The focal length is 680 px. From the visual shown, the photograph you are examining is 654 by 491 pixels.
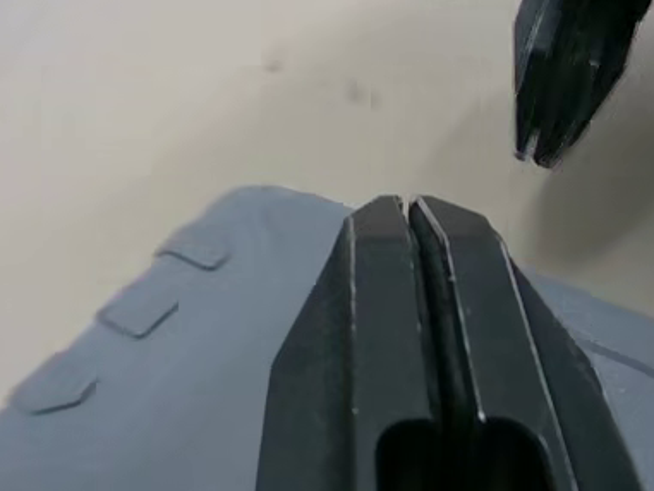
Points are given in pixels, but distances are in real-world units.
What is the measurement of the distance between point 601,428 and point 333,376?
25 millimetres

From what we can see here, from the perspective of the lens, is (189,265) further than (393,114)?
No

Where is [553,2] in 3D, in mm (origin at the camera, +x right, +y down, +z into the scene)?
(65, -70, 190)

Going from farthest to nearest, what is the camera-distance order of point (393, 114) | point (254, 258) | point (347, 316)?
point (393, 114) > point (254, 258) > point (347, 316)

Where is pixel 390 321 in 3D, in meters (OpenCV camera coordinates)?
(0.006, 0.007, 0.064)

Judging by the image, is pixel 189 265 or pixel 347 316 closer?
pixel 347 316

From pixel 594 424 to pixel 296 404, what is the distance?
0.027 m

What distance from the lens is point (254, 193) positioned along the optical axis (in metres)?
0.209

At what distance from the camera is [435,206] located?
0.281ft

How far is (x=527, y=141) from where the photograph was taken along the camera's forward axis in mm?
186

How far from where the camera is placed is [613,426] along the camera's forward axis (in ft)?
0.195

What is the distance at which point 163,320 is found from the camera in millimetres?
173

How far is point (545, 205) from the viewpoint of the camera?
22.6 cm

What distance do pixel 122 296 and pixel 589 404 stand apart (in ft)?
0.466

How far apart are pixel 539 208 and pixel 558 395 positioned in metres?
0.175

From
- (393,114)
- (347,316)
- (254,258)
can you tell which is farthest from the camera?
(393,114)

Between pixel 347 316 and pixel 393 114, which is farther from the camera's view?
pixel 393 114

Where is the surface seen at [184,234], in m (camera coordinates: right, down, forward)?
(-0.040, -0.003, 0.194)

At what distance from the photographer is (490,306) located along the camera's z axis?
6.7cm

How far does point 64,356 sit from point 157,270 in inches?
1.27

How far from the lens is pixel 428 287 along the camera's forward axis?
0.072 meters

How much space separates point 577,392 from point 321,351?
0.024 m

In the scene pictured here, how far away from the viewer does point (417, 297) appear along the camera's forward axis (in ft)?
0.221
